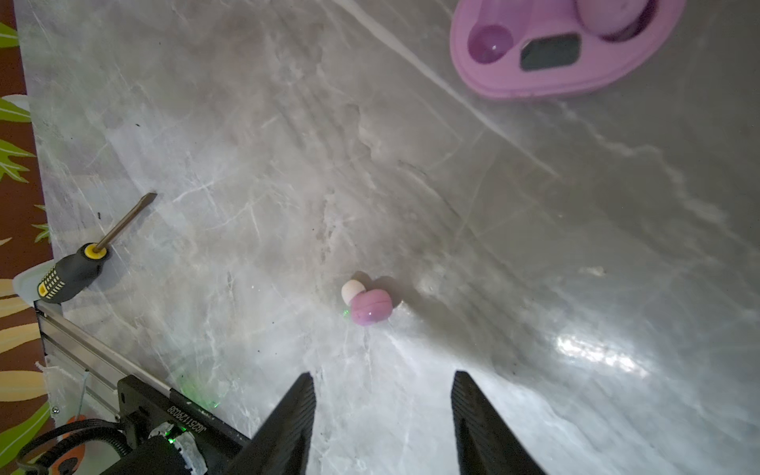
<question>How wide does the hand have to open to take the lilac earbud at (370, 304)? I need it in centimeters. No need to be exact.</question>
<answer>roughly 2 cm</answer>
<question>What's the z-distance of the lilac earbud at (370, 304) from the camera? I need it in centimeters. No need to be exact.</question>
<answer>roughly 12 cm</answer>
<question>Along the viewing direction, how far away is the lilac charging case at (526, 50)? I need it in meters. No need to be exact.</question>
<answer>roughly 0.08 m</answer>
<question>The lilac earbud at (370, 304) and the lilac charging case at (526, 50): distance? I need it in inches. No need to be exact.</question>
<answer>roughly 4 in</answer>
